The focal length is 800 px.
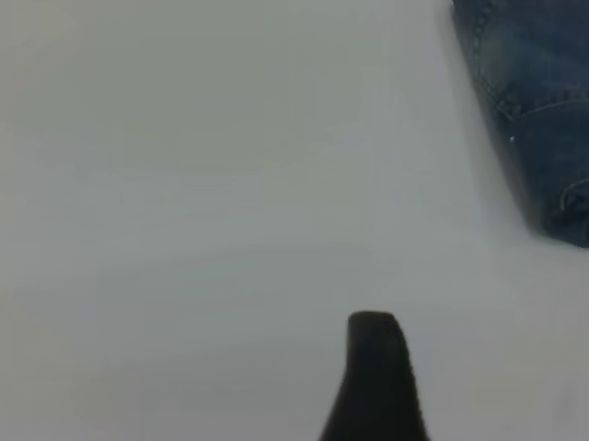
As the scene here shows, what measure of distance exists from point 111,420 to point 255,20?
1.096 ft

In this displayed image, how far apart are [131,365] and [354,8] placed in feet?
1.113

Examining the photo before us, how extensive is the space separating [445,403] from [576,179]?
174mm

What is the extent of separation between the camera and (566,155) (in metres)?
0.534

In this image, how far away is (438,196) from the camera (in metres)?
0.536

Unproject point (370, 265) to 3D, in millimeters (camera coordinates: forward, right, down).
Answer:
(505, 48, 28)

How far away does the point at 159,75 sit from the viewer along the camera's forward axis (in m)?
0.595

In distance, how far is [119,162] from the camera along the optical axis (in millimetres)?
547

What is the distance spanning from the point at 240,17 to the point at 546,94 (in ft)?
0.787

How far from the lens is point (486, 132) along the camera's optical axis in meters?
0.567

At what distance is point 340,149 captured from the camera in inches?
21.93

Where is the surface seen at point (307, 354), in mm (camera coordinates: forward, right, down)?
(471, 8, 78)

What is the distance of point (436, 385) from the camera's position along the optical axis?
463 millimetres

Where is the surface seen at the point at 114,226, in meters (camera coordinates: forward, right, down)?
(0.518, -0.117, 0.004)

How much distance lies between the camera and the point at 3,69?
59.5 centimetres

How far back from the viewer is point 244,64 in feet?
1.974

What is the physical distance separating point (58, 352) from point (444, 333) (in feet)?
0.747

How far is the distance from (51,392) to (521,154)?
33.4cm
